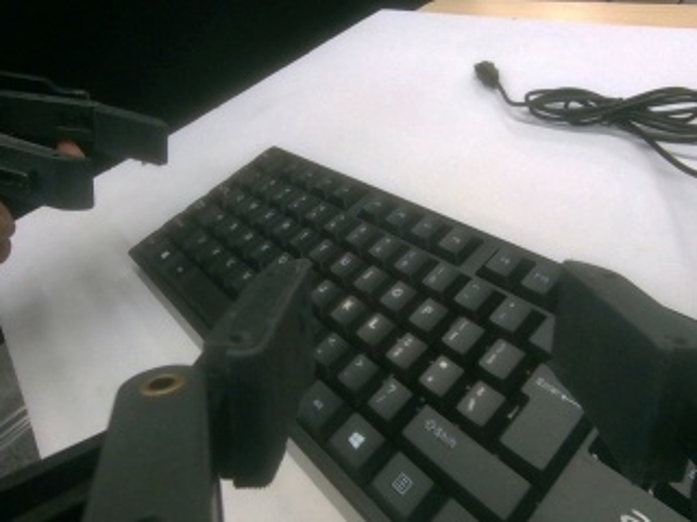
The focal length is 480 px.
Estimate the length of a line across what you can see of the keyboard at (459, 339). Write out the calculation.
True size ≈ 12.6 cm
Edges: (319, 466), (549, 259)
Size in the image = √((549 - 319)² + (466 - 259)²) = 309 px
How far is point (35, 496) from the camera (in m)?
0.060
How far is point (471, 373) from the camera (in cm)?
18.2
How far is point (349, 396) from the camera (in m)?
0.189
